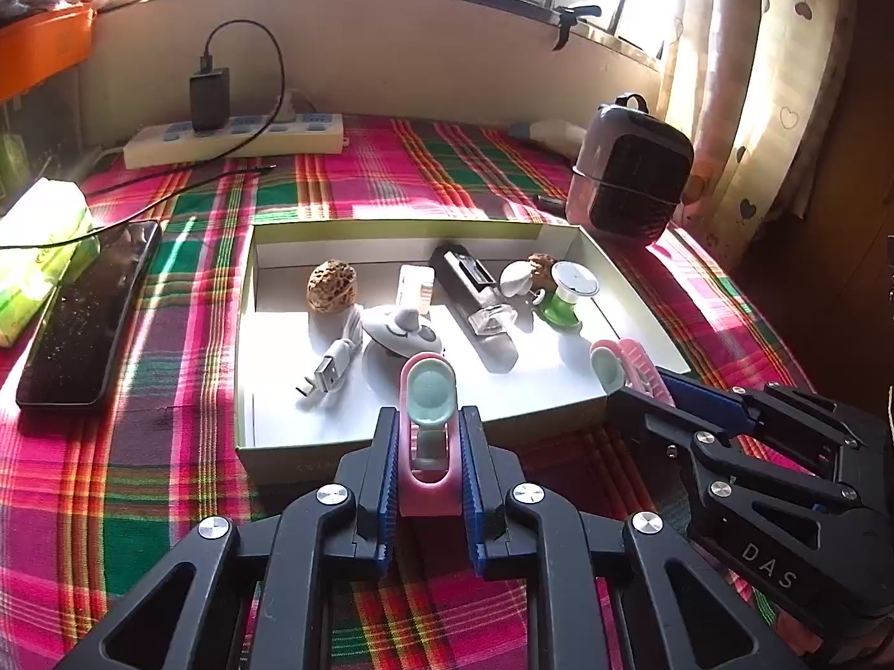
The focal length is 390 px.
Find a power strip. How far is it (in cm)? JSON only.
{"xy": [313, 133], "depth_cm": 36.3}
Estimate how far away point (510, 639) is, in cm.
11.8
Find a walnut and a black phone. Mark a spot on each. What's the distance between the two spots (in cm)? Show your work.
Walnut: at (331, 290), depth ≈ 20.4 cm
Black phone: at (109, 279), depth ≈ 19.2 cm
Offset in the image plane ≈ 15.6 cm
Depth offset = 20.4 − 19.2 = 1.2 cm
Total distance = √(offset in the image plane² + depth offset²) = √(15.6² + 1.2²) = 15.6 cm
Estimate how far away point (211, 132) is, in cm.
33.8
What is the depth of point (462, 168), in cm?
41.5
